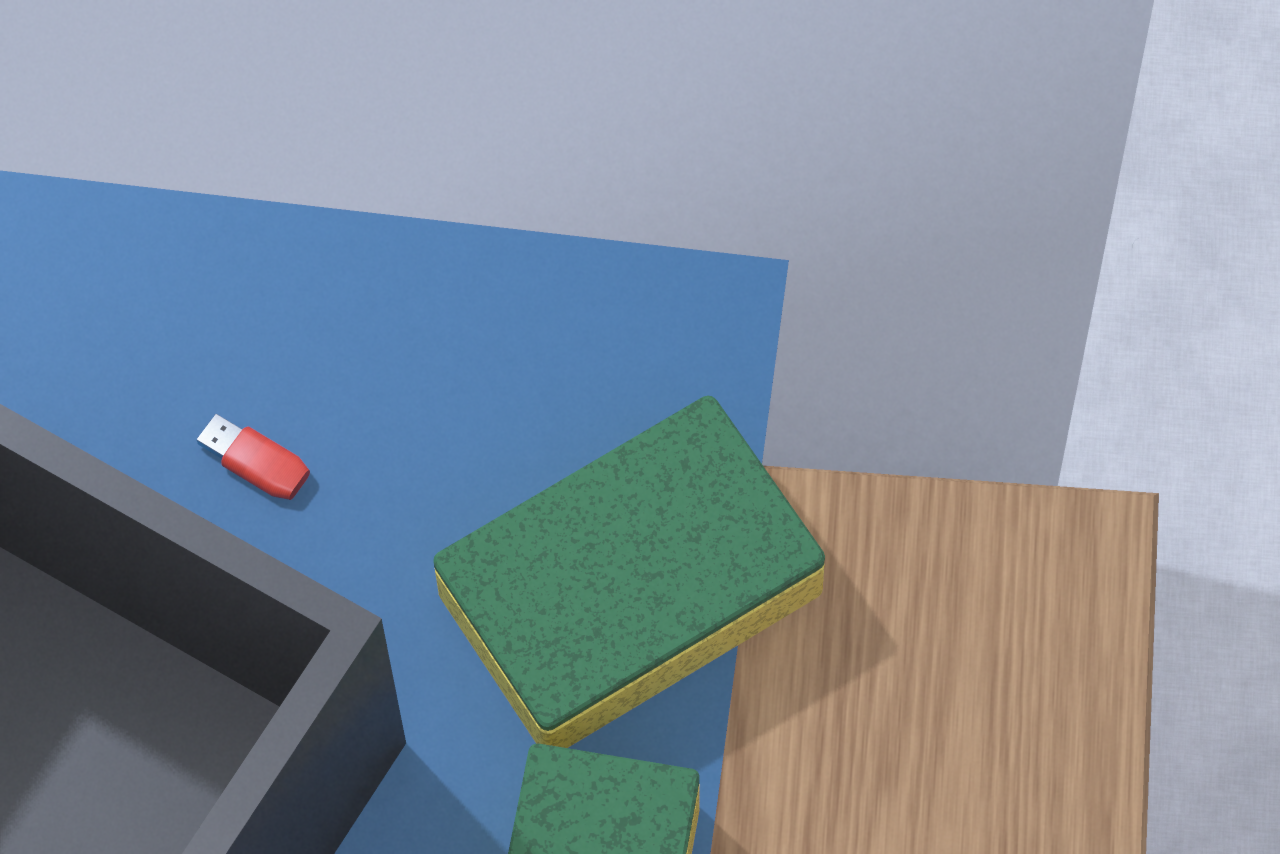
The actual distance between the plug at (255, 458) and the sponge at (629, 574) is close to 14 cm.
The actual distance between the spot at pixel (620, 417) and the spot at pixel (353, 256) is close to 12 cm.
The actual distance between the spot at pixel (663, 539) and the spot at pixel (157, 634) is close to 18 cm.
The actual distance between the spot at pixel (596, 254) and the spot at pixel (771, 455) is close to 81 cm.
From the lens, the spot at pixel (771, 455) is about 231 cm away.
